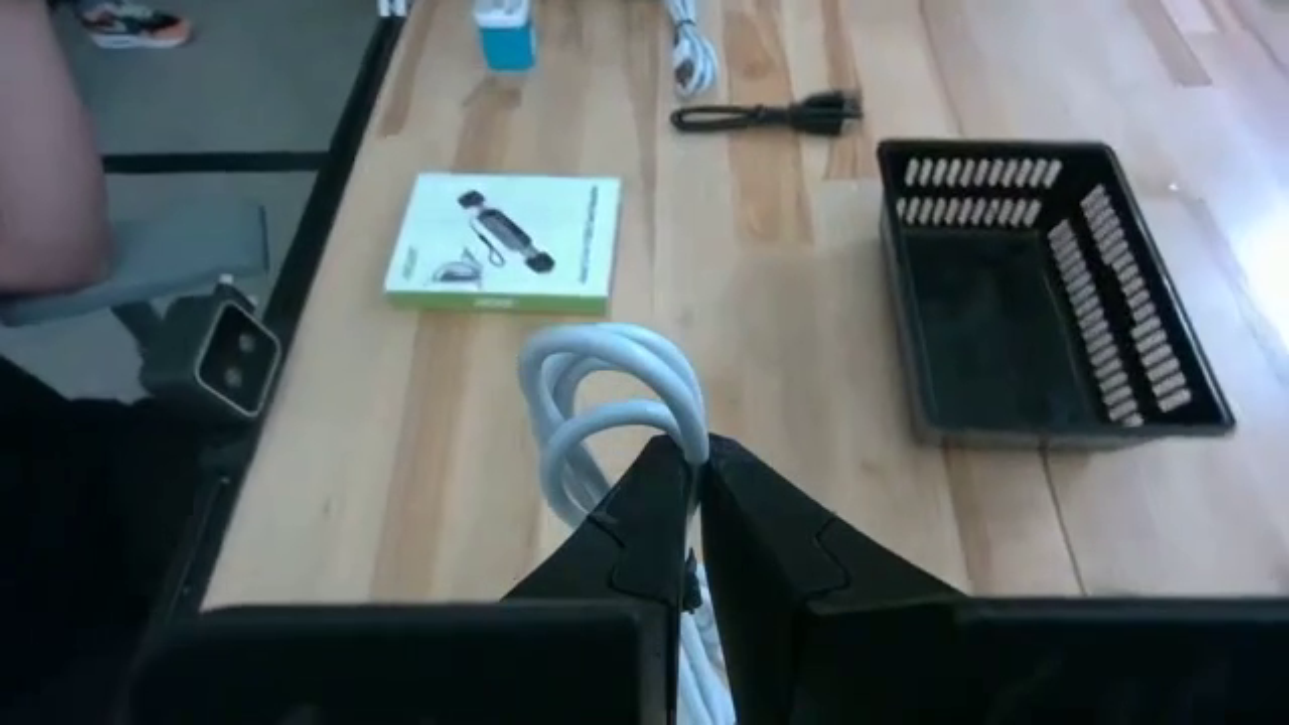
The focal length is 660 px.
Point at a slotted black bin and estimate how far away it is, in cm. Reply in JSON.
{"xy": [1050, 345], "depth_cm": 31.7}
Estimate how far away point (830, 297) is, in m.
0.339
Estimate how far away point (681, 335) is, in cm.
33.1
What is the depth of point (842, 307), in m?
0.336
